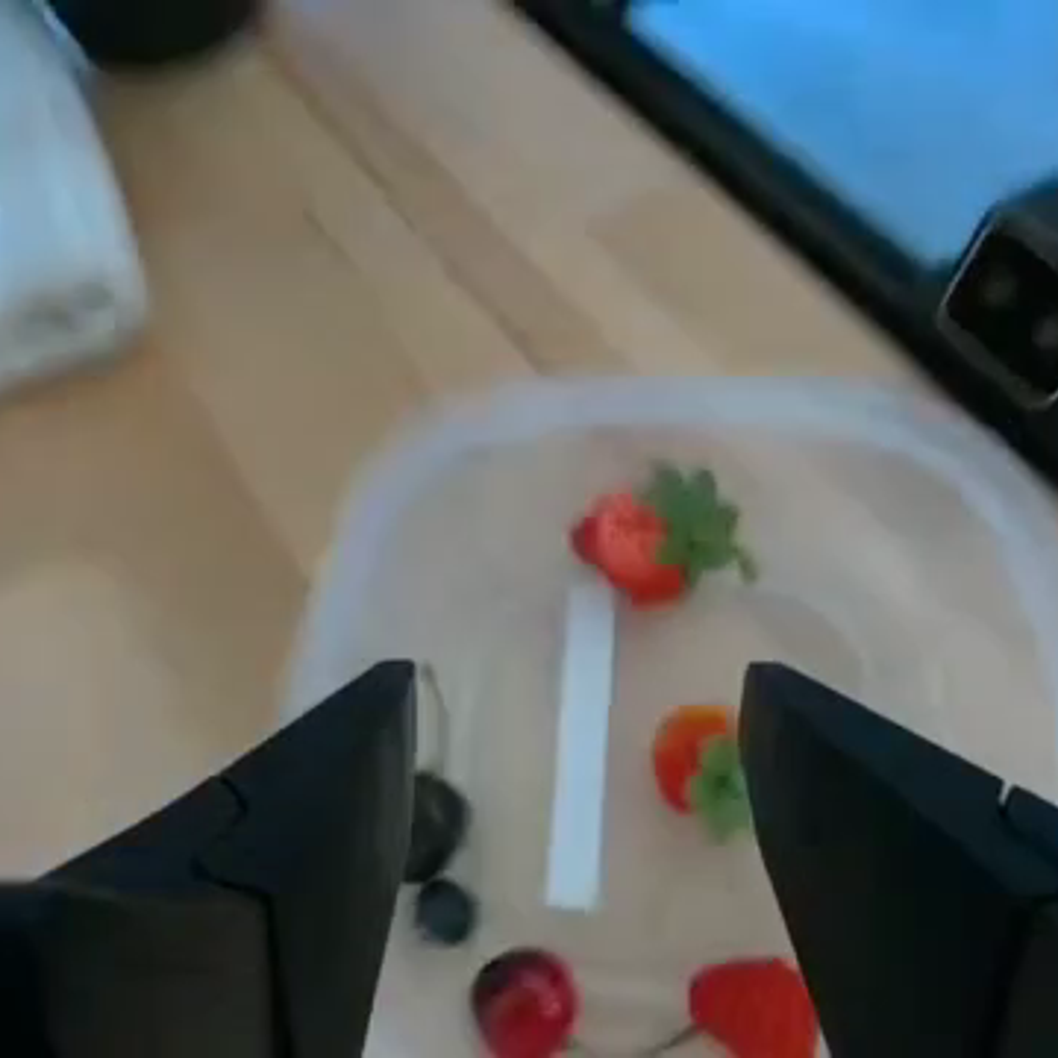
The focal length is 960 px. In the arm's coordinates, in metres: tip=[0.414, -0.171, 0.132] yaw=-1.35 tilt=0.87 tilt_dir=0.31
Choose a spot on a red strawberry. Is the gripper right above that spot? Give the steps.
Red strawberry: pixel (636, 545)
Spot straight below the gripper: (603, 895)
Error right in the image ~ 0.013 m
Error up in the image ~ 0.079 m
Image right, in the arm's axes = (cos(yaw), sin(yaw)) = (cos(-1.35), sin(-1.35)) = (0.219, -0.976)
Image up, in the arm's axes = (-sin(yaw), cos(yaw)) = (0.976, 0.219)
Move = error right * image right + error up * image up = 0.013 * (0.219, -0.976) + 0.079 * (0.976, 0.219) = (0.080, 0.005) m
New position = tip + move = (0.414, -0.171) + (0.080, 0.005) = (0.494, -0.166) m
Length of the move = sqrt(0.080**2 + 0.005**2) = 0.080 m
Lined up (within 0.02 m)? 0.080 >= 0.02, so no
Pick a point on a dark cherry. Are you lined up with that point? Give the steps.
Dark cherry: pixel (521, 994)
Spot straight below the gripper: (603, 895)
Error right in the image ~ -0.017 m
Error up in the image ~ -0.023 m
Image right, in the arm's axes = (cos(yaw), sin(yaw)) = (cos(-1.35), sin(-1.35)) = (0.219, -0.976)
Image up, in the arm's axes = (-sin(yaw), cos(yaw)) = (0.976, 0.219)
Move = error right * image right + error up * image up = -0.017 * (0.219, -0.976) + (-0.023) * (0.976, 0.219) = (-0.026, 0.012) m
New position = tip + move = (0.414, -0.171) + (-0.026, 0.012) = (0.388, -0.159) m
Length of the move = sqrt((-0.026)**2 + 0.012**2) = 0.029 m
Lined up (within 0.02 m)? 0.029 >= 0.02, so no
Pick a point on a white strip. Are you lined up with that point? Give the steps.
White strip: pixel (577, 733)
Spot straight below the gripper: (603, 895)
Error right in the image ~ -0.004 m
Error up in the image ~ 0.038 m
Image right, in the arm's axes = (cos(yaw), sin(yaw)) = (cos(-1.35), sin(-1.35)) = (0.219, -0.976)
Image up, in the arm's axes = (-sin(yaw), cos(yaw)) = (0.976, 0.219)
Move = error right * image right + error up * image up = -0.004 * (0.219, -0.976) + 0.038 * (0.976, 0.219) = (0.036, 0.012) m
New position = tip + move = (0.414, -0.171) + (0.036, 0.012) = (0.450, -0.159) m
Length of the move = sqrt(0.036**2 + 0.012**2) = 0.038 m
Lined up (within 0.02 m)? 0.038 >= 0.02, so no
